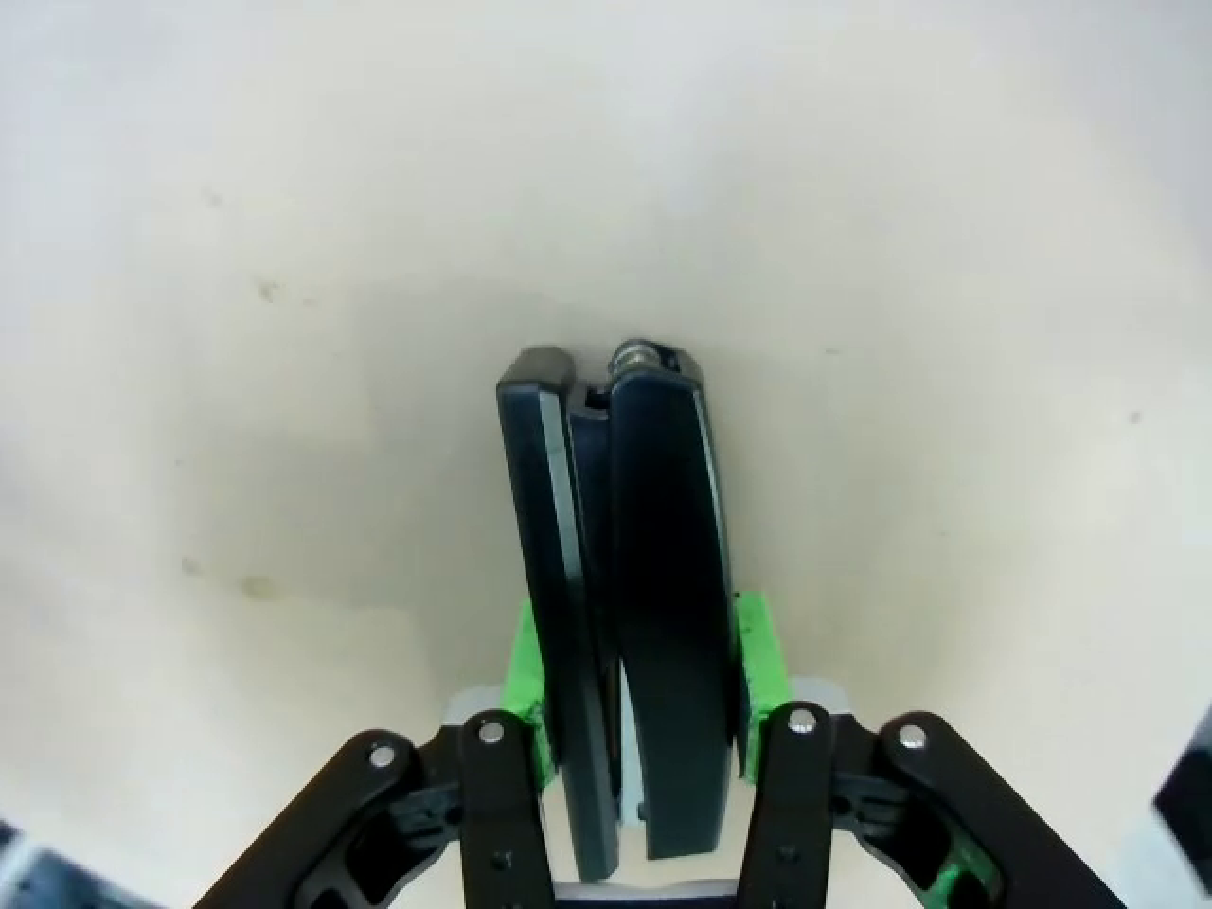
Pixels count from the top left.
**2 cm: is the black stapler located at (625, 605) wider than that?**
yes

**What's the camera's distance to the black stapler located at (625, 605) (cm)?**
12.1 cm

